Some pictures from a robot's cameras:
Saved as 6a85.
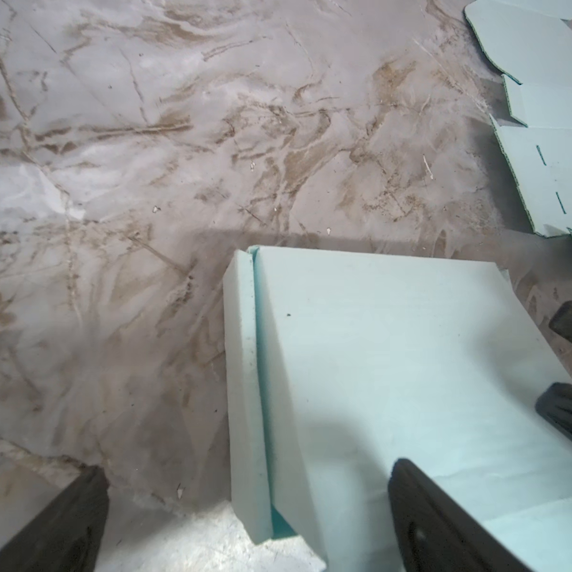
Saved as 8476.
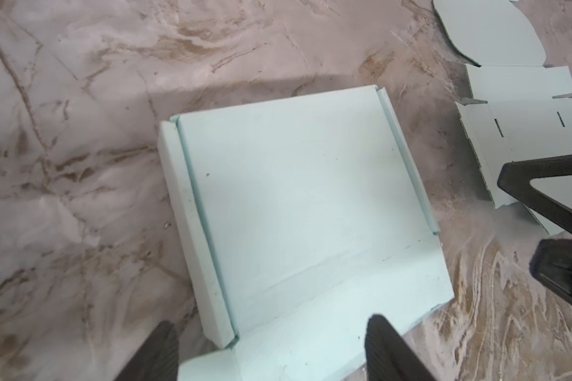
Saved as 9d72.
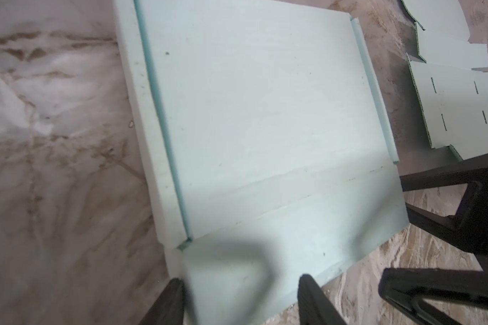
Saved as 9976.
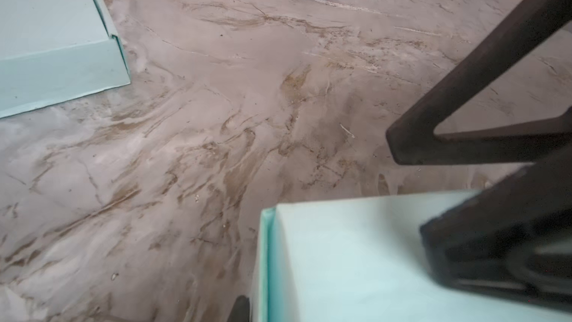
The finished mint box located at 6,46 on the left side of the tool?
Yes

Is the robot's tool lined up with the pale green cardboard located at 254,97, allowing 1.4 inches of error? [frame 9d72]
No

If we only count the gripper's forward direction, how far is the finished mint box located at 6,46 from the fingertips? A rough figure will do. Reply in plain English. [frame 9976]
6 inches more.

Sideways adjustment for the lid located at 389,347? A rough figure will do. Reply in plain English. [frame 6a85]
I'd say 2 inches to the right.

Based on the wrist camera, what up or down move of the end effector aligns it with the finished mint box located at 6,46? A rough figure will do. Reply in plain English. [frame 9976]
About 3 inches up.

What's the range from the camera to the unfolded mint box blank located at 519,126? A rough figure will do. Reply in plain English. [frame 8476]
Its depth is about 15 inches.

